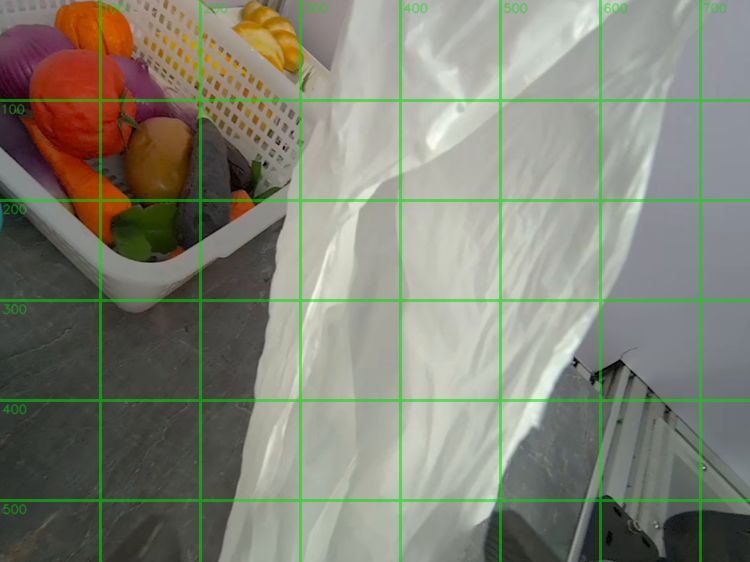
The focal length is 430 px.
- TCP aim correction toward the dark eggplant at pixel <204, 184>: Left by 9.1 cm and up by 0.9 cm.
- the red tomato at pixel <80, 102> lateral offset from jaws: Left by 17.2 cm.
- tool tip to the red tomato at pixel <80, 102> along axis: 27.7 cm.
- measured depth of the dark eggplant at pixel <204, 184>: 34.3 cm.
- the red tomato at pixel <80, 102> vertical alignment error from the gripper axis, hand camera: Up by 6.7 cm.
